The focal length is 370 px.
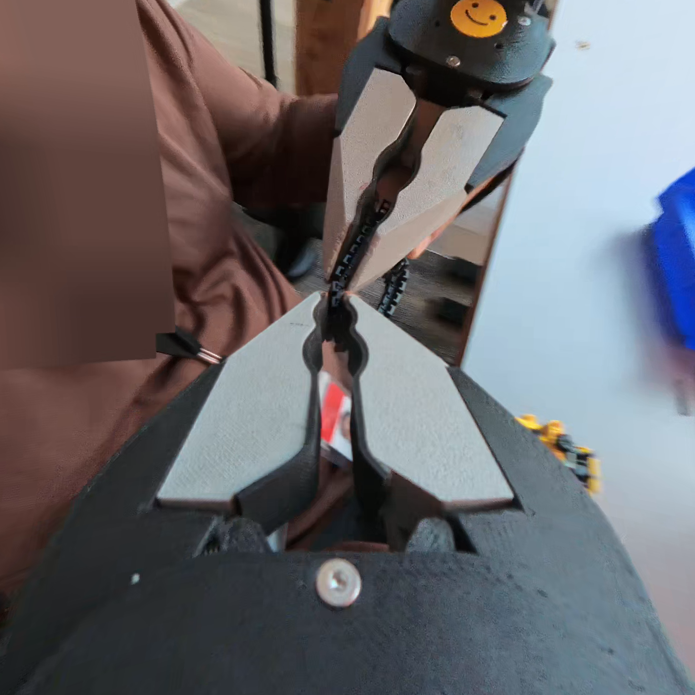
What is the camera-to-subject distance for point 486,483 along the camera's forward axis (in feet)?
0.227

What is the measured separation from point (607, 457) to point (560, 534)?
1.157 ft

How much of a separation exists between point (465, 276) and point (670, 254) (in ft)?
2.913

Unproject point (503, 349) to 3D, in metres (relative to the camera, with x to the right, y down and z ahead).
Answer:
(0.157, 0.000, 0.374)

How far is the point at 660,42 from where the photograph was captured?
72.6 centimetres

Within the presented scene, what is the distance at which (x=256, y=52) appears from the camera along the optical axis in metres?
1.743

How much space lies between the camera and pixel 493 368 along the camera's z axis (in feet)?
1.193

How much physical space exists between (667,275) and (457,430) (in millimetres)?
515

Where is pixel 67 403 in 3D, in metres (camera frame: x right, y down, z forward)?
(-0.163, 0.031, 0.211)

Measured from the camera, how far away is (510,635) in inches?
1.87

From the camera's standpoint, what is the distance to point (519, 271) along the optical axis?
0.419 metres

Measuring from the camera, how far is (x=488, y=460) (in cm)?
7.3

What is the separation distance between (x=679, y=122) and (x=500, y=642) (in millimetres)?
871

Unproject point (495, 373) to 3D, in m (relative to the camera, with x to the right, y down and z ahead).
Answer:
(0.143, 0.023, 0.362)

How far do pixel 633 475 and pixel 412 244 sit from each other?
1.093 feet

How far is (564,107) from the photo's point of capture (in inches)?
22.58

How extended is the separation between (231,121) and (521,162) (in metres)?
0.386

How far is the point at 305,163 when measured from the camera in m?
0.401
